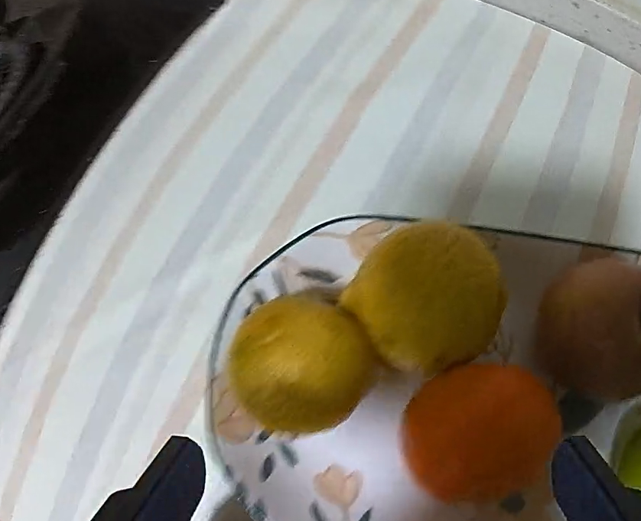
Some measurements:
Of the pair the striped table seen at (x=372, y=93) and the spot at (x=583, y=350), the one farther out is the striped table seen at (x=372, y=93).
Judging by eye, the spot at (x=26, y=319) is 25.7 cm from the camera.
From the viewpoint of this photo, the spot at (x=393, y=260) is 17.5 cm away.
The spot at (x=511, y=486) sits 15.0 cm from the camera.
The spot at (x=92, y=246) appears at a camera distance of 26.7 cm.
Checking the spot at (x=24, y=144) against the spot at (x=277, y=218), the farther from the camera turns out to be the spot at (x=24, y=144).
Between the spot at (x=511, y=486) and the striped table seen at (x=372, y=93), the distance is 23.2 cm.
distance from the spot at (x=583, y=350) to the spot at (x=26, y=319) is roughly 30.8 cm
